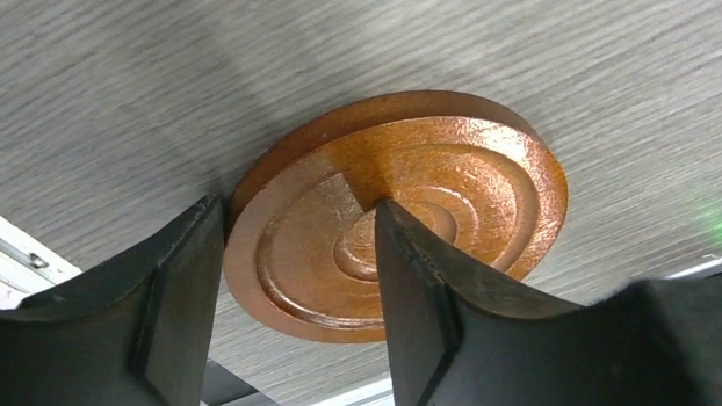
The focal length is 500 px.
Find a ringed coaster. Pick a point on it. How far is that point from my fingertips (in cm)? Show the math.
Where the fingertips would meet: at (296, 206), depth ~ 14.9 cm
Ringed coaster: at (433, 149), depth ~ 13.7 cm
Forward = object depth - fingertip depth = 13.7 - 14.9 = -1.2 cm
Right of the fingertips ~ 3.8 cm
Down from the fingertips ~ -1.7 cm
Straight-line distance = sqrt(forward**2 + right**2 + down**2) = sqrt((-1.2)**2 + 3.8**2 + (-1.7)**2) = 4.3 cm
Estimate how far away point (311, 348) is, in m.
0.217
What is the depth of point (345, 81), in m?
0.128
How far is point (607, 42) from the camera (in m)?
0.132
